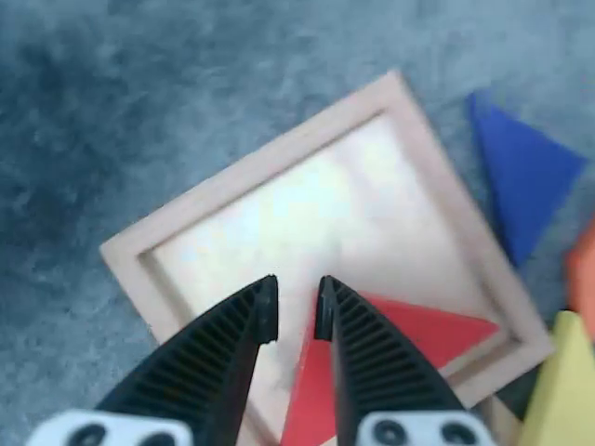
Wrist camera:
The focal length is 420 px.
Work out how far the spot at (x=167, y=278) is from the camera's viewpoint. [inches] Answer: 6.1
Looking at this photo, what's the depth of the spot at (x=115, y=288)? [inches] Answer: 6.1
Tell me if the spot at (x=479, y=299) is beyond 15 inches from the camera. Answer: No
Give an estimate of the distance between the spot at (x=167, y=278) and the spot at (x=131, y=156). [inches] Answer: 1.8
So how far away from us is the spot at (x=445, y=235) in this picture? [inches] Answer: 6.1
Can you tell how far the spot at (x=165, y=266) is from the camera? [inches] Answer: 6.1
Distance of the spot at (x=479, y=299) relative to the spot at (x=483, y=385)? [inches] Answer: 1.2
